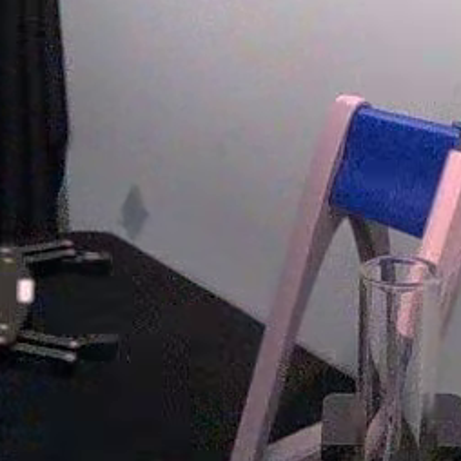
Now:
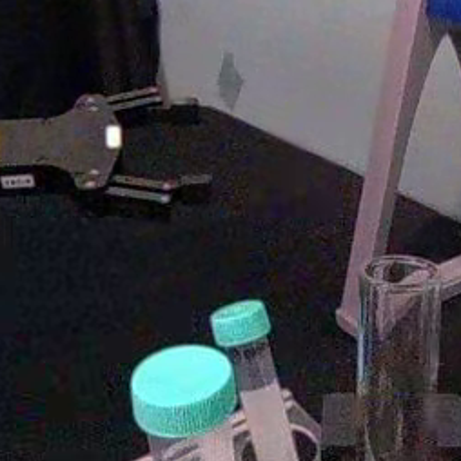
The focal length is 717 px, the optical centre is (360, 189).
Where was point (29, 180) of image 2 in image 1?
out of view
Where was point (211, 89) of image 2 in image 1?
[114, 215]
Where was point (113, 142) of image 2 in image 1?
[24, 296]
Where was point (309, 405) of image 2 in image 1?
out of view
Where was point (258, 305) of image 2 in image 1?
out of view
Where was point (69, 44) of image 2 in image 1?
out of view
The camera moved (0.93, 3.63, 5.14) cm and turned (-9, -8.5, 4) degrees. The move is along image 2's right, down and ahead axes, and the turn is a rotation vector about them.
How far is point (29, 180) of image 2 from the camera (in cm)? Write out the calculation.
In image 1: out of view, so can't triangulate
Estimated depth ≈ 42.3 cm
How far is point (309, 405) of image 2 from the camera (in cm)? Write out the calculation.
In image 1: out of view, so can't triangulate
Estimated depth ≈ 41.8 cm
